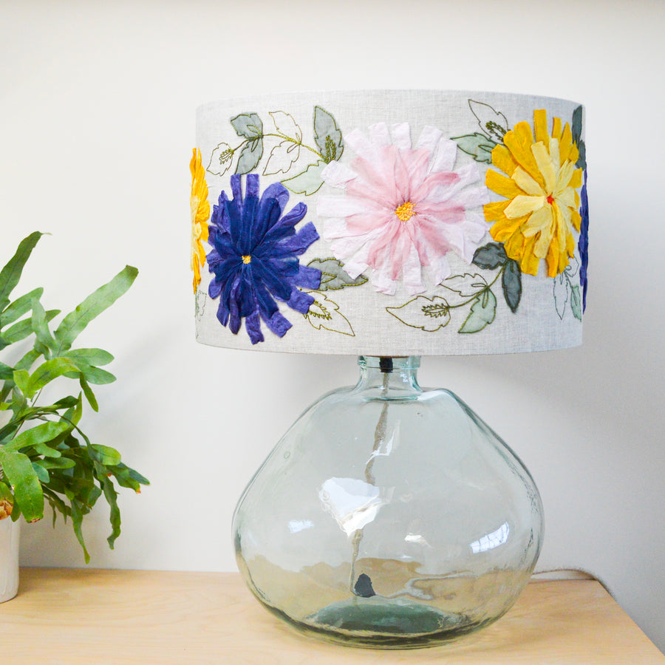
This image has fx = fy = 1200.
The real-world distance between the yellow flower at 536,195 and the glass lamp base at 389,516 is approximately 13.2 inches.
The real width of the glass lamp base at 389,516 is roughly 11.1 inches.
The longest visible dimension of the blue flower at 258,258 is 5.8 inches.
The true width of the floral embroidery at 401,207 is 5.6 inches.
In reality, the green leaf at 93,307 is 0.9 inches wide.
